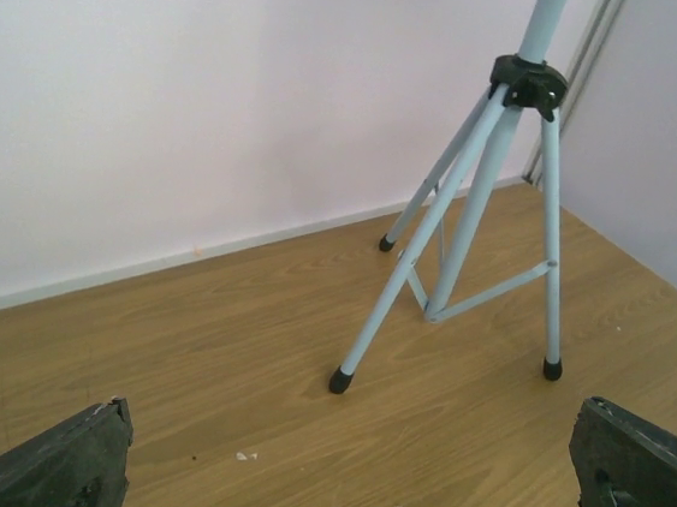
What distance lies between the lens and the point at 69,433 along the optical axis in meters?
0.078

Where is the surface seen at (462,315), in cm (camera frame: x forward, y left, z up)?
(56.9, -15.0, -7.5)

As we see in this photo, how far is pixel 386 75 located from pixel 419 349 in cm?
34.2

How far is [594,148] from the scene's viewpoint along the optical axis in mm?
786

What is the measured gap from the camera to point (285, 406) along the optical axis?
0.447 meters

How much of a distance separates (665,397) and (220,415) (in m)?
0.480

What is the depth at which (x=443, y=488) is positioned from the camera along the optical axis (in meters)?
0.405

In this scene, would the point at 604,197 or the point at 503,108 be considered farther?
the point at 604,197

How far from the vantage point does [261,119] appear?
54.9 centimetres

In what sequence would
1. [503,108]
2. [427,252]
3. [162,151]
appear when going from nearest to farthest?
1. [503,108]
2. [162,151]
3. [427,252]

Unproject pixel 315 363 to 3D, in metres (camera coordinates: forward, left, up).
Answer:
(0.489, 0.024, -0.114)

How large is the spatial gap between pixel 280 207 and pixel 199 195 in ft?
0.386

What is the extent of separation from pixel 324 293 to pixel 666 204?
550 mm

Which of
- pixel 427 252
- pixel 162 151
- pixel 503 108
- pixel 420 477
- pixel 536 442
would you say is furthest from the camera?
pixel 427 252

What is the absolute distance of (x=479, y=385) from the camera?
494 millimetres

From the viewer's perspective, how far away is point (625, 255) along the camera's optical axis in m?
0.715

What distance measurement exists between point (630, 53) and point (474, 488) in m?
0.669

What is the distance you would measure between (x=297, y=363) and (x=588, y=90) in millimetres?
659

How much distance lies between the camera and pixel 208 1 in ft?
1.454

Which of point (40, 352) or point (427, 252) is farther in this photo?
point (427, 252)

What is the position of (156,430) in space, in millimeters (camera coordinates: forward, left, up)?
(413, 160, -156)

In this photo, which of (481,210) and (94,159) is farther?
(94,159)

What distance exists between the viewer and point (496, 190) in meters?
0.809
